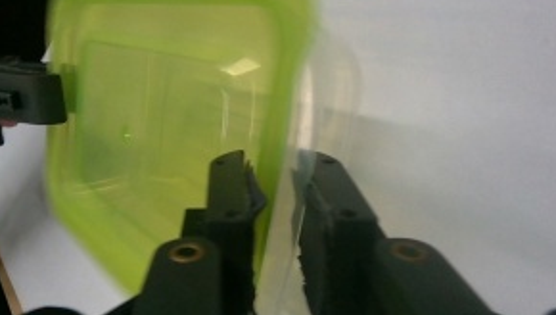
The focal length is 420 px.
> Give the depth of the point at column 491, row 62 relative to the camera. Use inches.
5.7 in
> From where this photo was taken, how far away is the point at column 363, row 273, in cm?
7.4 cm
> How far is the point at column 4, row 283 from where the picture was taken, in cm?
29.3 cm
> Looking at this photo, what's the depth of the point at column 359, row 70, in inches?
7.0 in
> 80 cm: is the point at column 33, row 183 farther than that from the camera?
No
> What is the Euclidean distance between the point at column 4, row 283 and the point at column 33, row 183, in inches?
3.1 in
